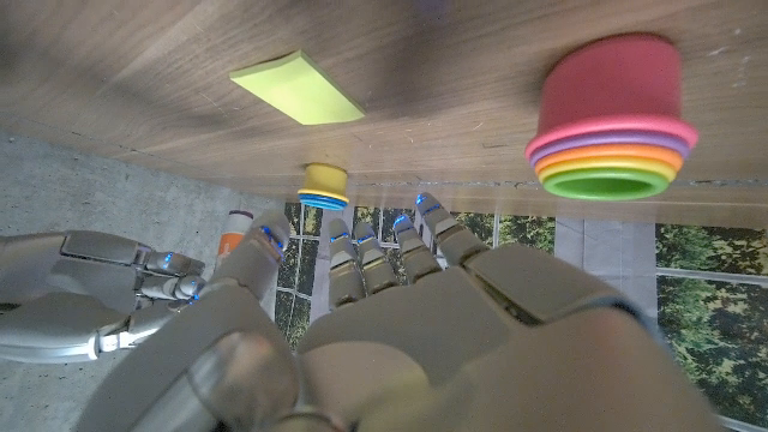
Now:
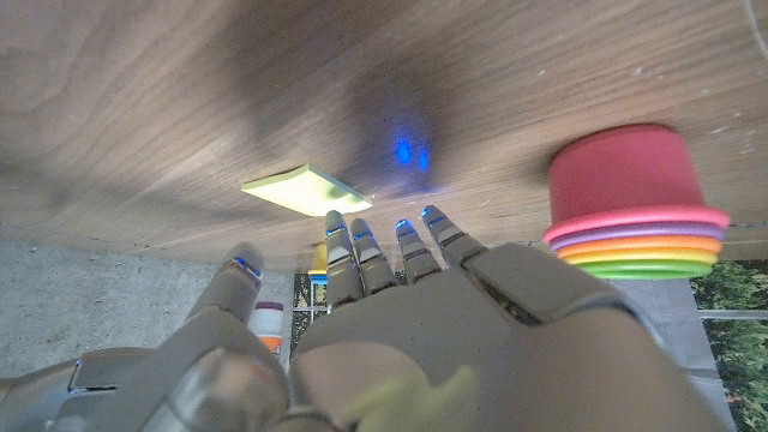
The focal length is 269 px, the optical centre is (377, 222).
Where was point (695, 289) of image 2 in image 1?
[659, 249]
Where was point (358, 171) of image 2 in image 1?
[352, 66]
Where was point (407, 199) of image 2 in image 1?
[400, 113]
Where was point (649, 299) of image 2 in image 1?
[615, 254]
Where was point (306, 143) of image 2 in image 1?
[298, 19]
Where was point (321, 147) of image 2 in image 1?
[314, 27]
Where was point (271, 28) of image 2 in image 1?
out of view
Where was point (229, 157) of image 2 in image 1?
[216, 31]
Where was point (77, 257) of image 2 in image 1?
[59, 154]
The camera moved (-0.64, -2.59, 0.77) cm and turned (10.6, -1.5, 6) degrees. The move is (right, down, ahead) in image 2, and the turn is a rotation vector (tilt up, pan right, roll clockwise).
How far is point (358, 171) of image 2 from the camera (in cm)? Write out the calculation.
In image 1: (352, 66)
Lens distortion: small, but non-square pixels can throw off triangulation
Estimated depth ≈ 18.5 cm
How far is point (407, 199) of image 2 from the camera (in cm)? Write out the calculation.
In image 1: (400, 113)
Lens distortion: small, but non-square pixels can throw off triangulation
Estimated depth ≈ 23.2 cm
